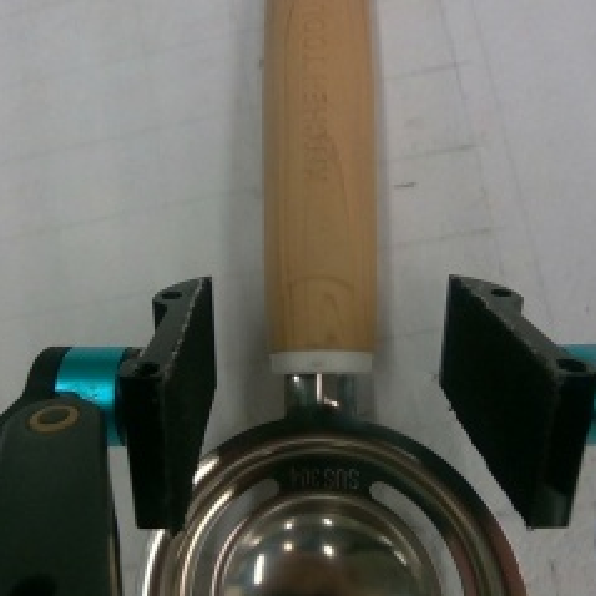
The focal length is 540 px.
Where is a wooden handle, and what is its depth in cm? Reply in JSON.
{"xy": [320, 175], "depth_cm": 10.5}
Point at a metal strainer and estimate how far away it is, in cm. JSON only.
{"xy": [332, 524], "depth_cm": 8.9}
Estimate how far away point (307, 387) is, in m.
0.106
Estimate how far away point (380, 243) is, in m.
0.119
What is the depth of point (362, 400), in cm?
11.5
